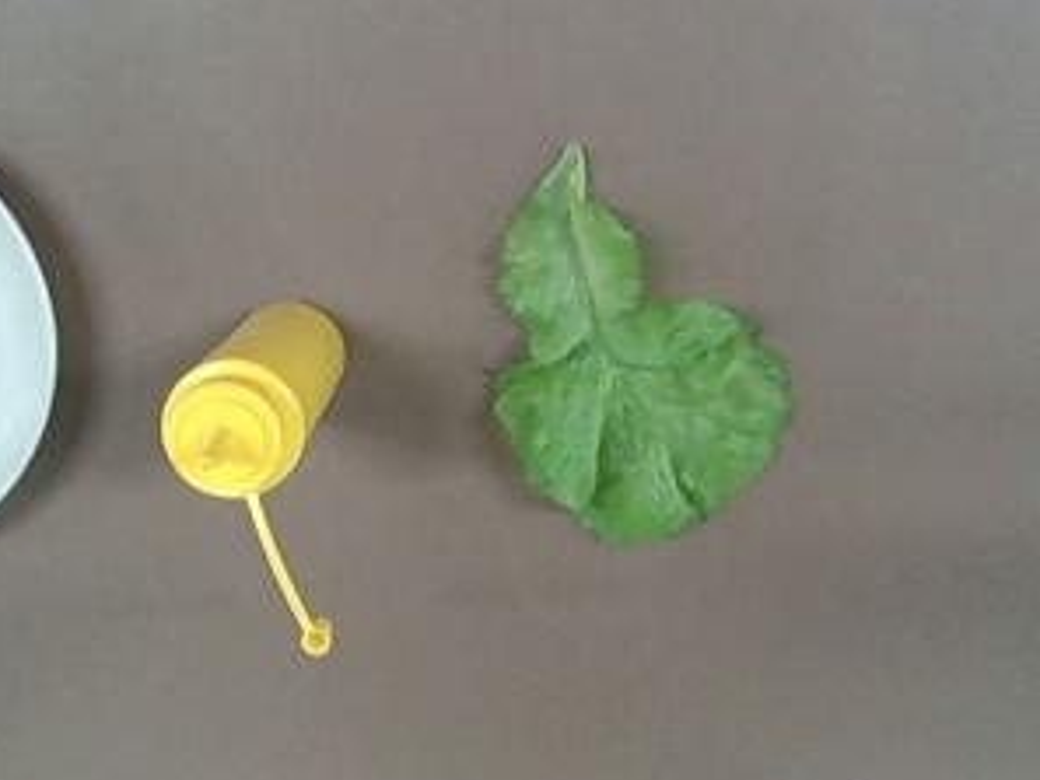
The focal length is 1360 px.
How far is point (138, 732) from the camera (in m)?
0.621
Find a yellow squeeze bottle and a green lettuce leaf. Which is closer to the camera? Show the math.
Yellow squeeze bottle: at (246, 410), depth ≈ 43.7 cm
Green lettuce leaf: at (642, 410), depth ≈ 57.5 cm
Comparison: 43.7 < 57.5
Answer: yellow squeeze bottle
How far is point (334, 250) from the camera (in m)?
0.579
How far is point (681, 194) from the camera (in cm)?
57.3
